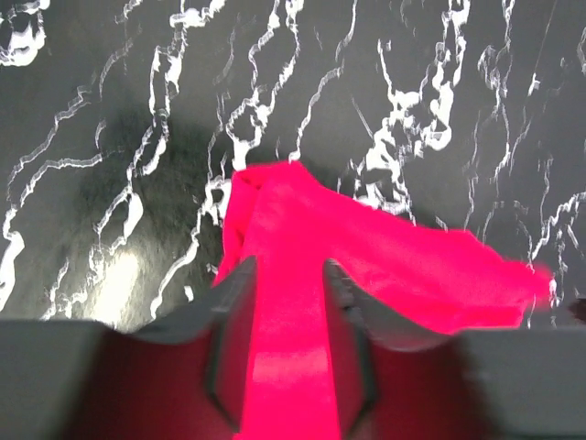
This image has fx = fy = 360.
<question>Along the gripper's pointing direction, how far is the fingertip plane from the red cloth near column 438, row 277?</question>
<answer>1.8 inches.</answer>
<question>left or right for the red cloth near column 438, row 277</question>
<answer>Right.</answer>
